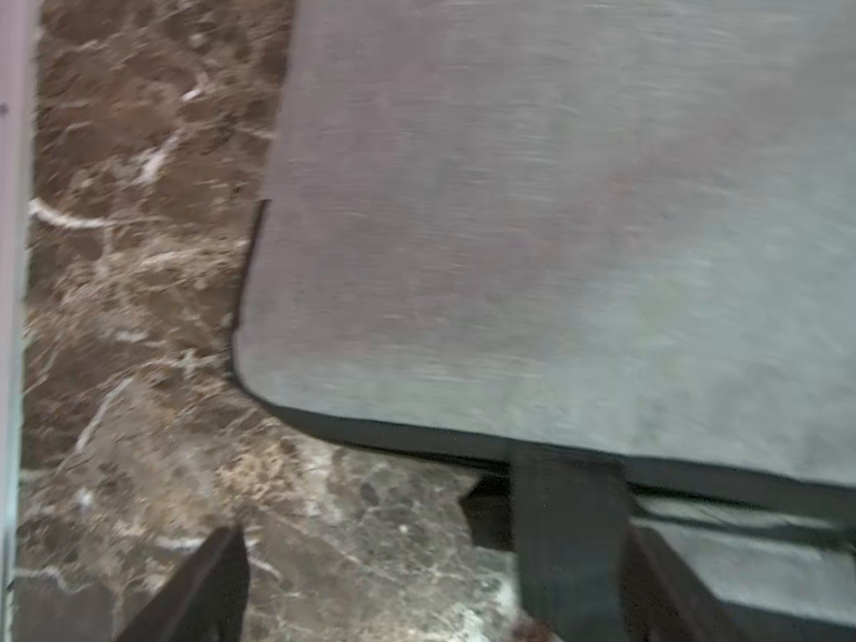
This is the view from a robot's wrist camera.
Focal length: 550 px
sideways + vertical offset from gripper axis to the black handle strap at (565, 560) 38 mm right; 59 mm down.
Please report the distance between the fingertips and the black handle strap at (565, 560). 81 mm.
